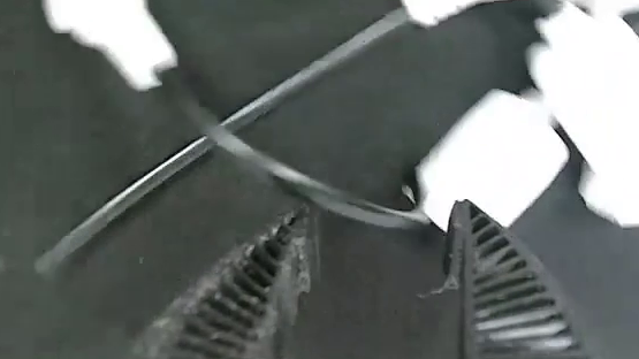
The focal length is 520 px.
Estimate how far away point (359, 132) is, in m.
0.18
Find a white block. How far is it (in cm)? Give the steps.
Pixel: (493, 157)
Opposite edges: (434, 223), (548, 109)
Apparent span = sqrt((548 - 434)^2 + (223 - 109)^2) = 161 px
True span ≈ 5.5 cm
Depth = focal length * true span / apparent span = 520 * 5.5 / 161 = 17.8 cm
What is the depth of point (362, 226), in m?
0.19
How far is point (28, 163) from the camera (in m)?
0.15
